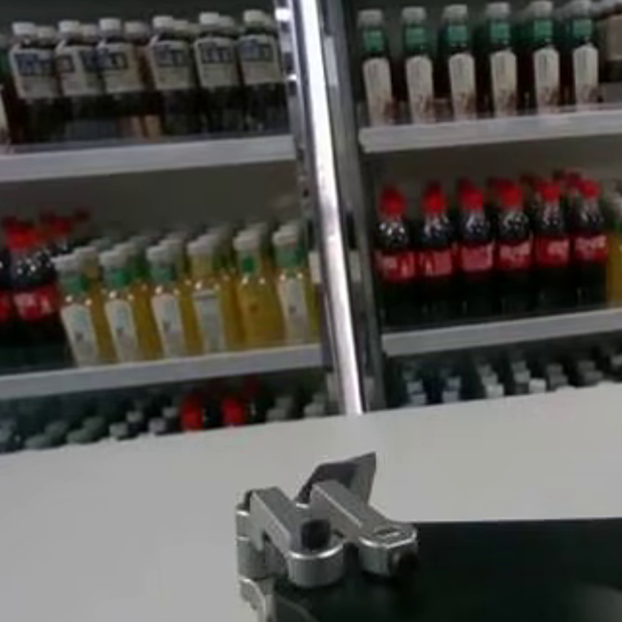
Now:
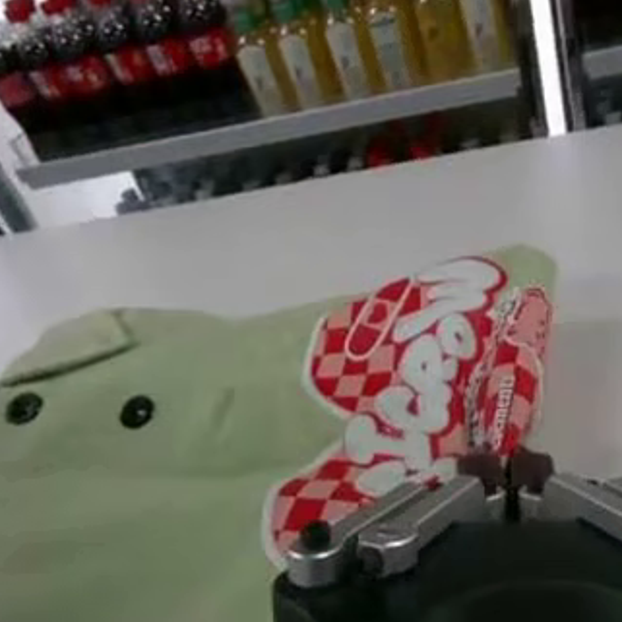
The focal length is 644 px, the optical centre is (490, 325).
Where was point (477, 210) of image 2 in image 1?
[203, 485]
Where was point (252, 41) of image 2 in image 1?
[79, 301]
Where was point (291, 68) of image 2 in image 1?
[113, 327]
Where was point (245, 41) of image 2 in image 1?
[71, 300]
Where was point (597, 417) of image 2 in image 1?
out of view
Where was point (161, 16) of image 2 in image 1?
out of view
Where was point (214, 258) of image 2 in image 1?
out of view
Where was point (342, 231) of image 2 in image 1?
[77, 499]
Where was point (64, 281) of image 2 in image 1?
out of view
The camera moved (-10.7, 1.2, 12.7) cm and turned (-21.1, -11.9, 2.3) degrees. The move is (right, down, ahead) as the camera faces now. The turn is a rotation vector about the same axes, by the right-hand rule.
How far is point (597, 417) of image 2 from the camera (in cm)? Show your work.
Same point in image 1: out of view, so can't triangulate
Depth: about 25.8 cm
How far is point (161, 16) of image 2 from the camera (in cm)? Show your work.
Same point in image 1: out of view, so can't triangulate
Depth: about 98.2 cm
